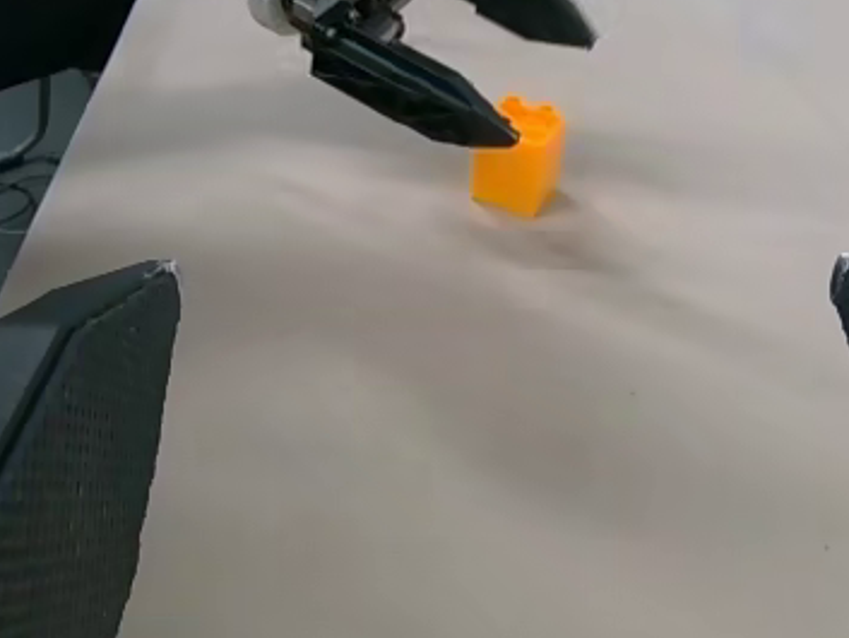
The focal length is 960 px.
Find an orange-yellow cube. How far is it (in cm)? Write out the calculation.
Location: (513, 179)
Edge pixels: (505, 209), (531, 103)
Size in pixels = √((531 - 505)² + (209 - 103)²) = 109 px
Real size ≈ 4.6 cm
Distance = focal length × real size / size in pixels = 960 × 4.6 / 109 = 40.5 cm
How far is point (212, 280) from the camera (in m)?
0.36
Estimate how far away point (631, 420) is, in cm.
30.4
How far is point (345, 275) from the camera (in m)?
0.36
